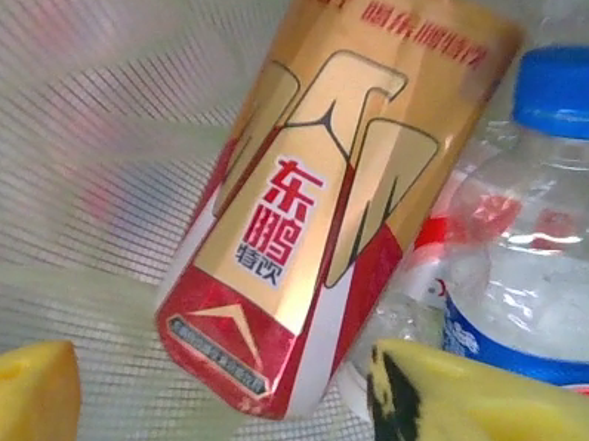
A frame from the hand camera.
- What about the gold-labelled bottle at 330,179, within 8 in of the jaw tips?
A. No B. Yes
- B
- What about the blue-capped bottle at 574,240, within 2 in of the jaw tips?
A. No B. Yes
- A
